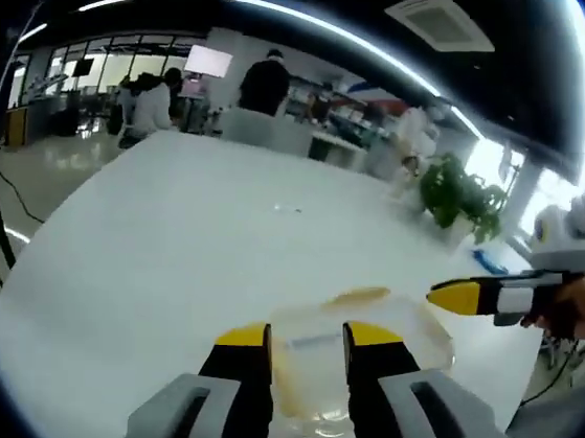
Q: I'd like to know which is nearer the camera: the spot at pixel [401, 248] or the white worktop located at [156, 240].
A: The white worktop located at [156, 240]
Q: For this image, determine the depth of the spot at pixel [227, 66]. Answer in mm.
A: 2146 mm
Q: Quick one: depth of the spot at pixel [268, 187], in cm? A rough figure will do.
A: 57 cm
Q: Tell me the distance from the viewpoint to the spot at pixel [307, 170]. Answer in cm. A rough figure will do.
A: 85 cm
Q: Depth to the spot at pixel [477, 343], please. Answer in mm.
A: 235 mm
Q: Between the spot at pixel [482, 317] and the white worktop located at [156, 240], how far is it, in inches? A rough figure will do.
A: 25 in
